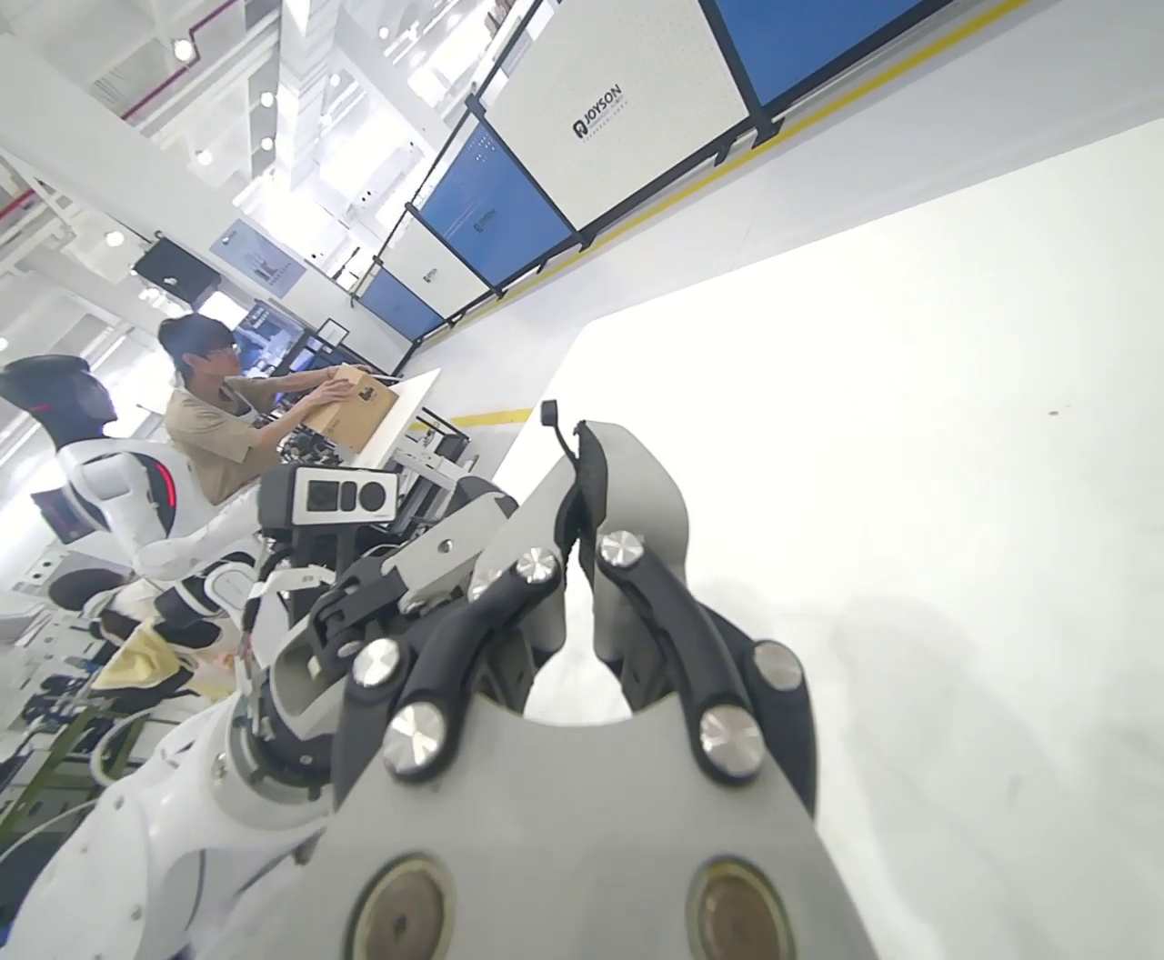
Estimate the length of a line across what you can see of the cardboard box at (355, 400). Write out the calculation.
Real size ≈ 29.1 cm
Edges: (331, 439), (371, 377)
Size in pixels = sqrt((371 - 331)^2 + (439 - 377)^2) = 74 px
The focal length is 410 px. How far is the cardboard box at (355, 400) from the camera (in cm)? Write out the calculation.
Depth = focal length * real size / size in pixels = 410 * 29.1 / 74 = 161.2 cm
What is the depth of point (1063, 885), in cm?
14.2
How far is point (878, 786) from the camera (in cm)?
18.6
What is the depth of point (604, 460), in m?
0.10
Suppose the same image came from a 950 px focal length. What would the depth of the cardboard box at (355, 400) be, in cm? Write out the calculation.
Depth = focal length * real size / size in pixels = 950 * 29.1 / 74 = 373.6 cm
